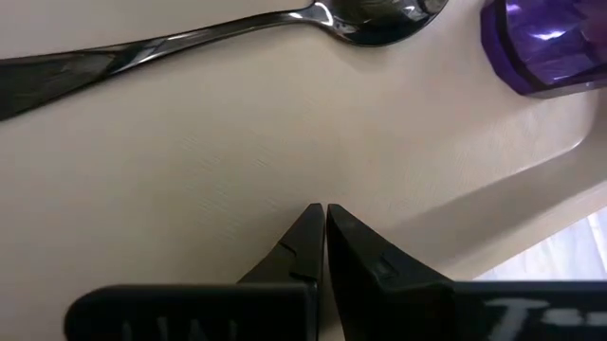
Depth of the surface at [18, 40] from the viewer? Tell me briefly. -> Somewhere near 9.0 centimetres.
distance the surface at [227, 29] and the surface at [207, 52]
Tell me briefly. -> About 1.0 centimetres.
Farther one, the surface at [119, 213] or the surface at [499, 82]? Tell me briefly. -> The surface at [499, 82] lies farther out.
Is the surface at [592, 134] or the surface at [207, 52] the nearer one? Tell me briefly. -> The closer one is the surface at [207, 52].
